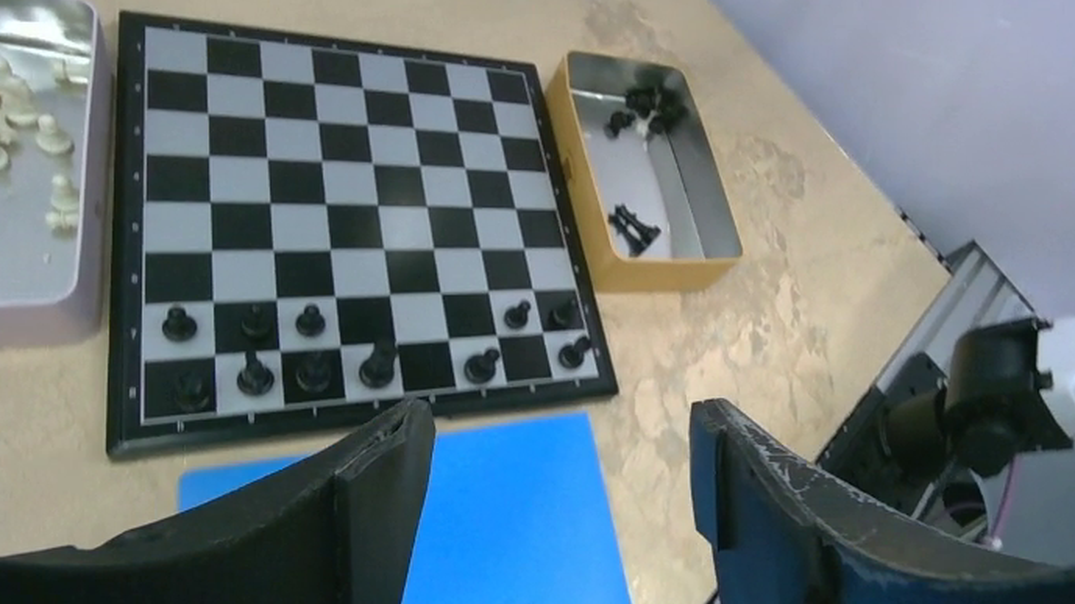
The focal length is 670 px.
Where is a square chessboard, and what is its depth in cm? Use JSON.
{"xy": [348, 262], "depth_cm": 40.4}
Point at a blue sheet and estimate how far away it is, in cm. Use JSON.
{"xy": [518, 600], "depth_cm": 37.0}
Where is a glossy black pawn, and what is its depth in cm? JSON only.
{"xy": [178, 325], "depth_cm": 34.2}
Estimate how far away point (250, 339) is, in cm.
36.2
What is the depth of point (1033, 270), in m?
0.693
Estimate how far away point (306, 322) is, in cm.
37.0
